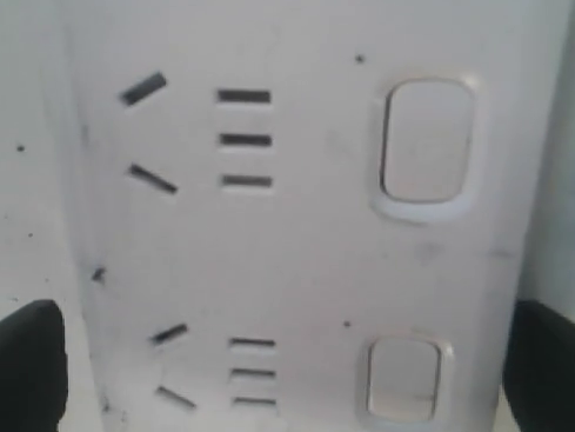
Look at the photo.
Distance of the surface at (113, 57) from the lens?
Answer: roughly 3.0 inches
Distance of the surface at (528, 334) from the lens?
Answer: roughly 4.4 inches
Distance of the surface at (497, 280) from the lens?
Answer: roughly 3.4 inches
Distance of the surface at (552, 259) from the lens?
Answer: roughly 4.6 inches
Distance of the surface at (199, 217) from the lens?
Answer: roughly 3.4 inches
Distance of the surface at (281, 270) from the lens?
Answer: roughly 3.5 inches
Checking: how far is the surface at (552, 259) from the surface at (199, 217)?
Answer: roughly 2.8 inches
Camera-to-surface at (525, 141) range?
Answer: roughly 3.0 inches
